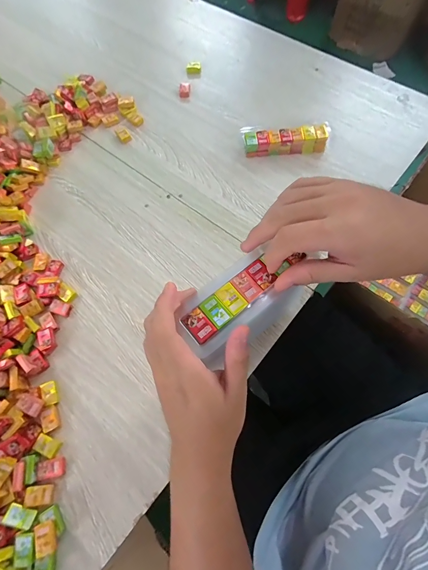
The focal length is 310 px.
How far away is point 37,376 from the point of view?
36.6 centimetres

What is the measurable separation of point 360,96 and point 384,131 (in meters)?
0.10

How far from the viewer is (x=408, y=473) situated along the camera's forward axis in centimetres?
30.9

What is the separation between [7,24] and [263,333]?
904mm

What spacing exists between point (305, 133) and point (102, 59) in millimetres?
450

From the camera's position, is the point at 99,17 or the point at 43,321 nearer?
the point at 43,321

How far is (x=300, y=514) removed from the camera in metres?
0.40

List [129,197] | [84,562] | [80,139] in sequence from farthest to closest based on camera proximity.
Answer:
1. [80,139]
2. [129,197]
3. [84,562]

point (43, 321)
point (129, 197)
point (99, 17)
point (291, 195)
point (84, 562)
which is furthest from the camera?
point (99, 17)

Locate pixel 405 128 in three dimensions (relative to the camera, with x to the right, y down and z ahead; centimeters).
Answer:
(31.7, -25.8, 50.5)

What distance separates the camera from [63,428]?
34.4 cm

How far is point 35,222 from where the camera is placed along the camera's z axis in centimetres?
45.3

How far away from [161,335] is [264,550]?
0.41 m

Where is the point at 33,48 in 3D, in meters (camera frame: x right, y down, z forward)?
(-0.384, -0.503, 0.651)

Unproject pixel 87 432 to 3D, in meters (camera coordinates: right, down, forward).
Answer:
(-0.141, 0.164, 0.342)

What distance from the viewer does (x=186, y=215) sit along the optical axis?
0.44 m

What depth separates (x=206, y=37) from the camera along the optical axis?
0.61m

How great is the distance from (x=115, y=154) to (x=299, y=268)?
1.312ft

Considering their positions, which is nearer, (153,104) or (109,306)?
(109,306)

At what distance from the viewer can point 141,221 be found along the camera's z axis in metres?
0.45

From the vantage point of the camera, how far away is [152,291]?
0.40 m

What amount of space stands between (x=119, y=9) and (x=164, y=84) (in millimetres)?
319
